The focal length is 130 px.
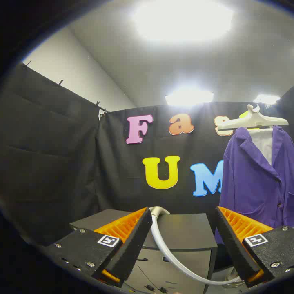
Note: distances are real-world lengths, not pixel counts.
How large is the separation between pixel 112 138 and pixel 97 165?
0.32m

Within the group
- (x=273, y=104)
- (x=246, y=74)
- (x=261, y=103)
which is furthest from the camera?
(x=246, y=74)

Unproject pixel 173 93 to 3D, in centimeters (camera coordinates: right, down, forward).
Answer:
(49.1, -129.8, 259.1)

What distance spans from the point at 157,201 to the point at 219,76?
8.260 feet

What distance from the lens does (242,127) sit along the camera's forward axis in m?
0.45

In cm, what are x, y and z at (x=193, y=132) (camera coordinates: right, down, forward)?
(38.8, -15.0, 109.2)

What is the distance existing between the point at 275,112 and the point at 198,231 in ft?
4.39

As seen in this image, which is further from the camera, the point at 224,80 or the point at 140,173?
the point at 224,80

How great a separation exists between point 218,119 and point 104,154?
1.07 metres

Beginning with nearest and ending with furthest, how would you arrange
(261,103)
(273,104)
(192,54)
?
(273,104) < (261,103) < (192,54)

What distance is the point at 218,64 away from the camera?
1585 millimetres

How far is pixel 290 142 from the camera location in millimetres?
324

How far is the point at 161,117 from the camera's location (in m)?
1.22

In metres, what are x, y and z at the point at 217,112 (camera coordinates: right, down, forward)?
(0.639, -0.390, 1.090)

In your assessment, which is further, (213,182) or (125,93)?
(125,93)

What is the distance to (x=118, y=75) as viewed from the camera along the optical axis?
188.8 centimetres

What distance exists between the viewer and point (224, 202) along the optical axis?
16.26 inches

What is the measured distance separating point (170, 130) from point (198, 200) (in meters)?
0.72

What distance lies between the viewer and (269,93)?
1.95 metres

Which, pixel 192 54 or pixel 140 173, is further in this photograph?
pixel 192 54

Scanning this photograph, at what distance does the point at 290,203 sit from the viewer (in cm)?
23.2

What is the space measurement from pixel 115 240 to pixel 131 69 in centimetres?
227.5

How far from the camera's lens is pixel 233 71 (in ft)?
5.46
